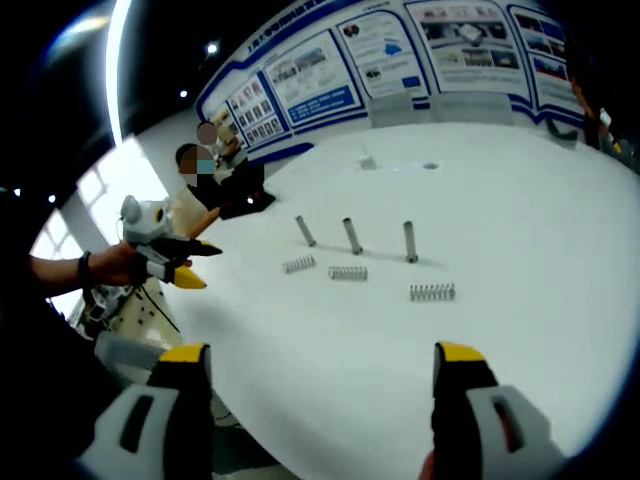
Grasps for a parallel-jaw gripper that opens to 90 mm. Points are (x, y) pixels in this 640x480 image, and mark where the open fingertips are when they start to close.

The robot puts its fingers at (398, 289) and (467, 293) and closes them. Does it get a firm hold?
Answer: Yes

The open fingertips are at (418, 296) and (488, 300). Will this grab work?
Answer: No

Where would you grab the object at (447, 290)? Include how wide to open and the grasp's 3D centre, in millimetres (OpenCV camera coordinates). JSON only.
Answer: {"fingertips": [[399, 291], [464, 291]], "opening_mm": 77, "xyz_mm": [121, 49, 207]}

